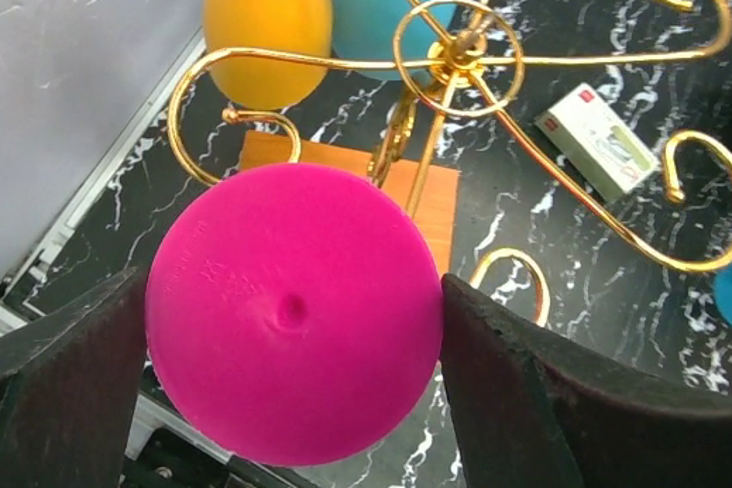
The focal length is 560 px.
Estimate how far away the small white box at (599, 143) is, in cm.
54.0
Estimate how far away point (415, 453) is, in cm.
49.4
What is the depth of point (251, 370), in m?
0.125
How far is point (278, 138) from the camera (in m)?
0.534
